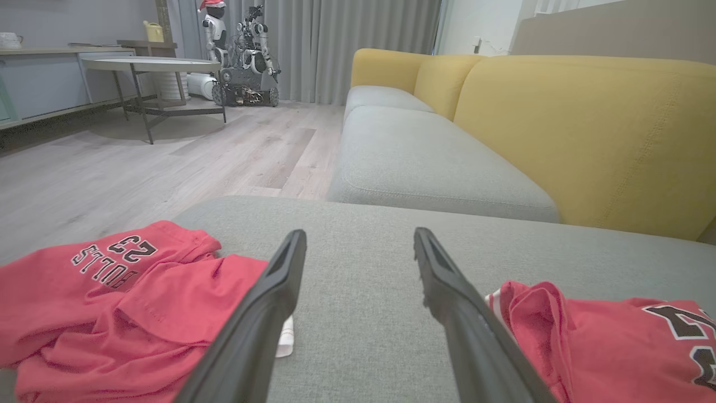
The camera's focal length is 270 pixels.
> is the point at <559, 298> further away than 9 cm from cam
yes
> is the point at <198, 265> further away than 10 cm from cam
yes
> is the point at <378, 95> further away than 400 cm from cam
no
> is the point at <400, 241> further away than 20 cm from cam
yes
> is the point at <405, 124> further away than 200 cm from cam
no
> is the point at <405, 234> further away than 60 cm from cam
no
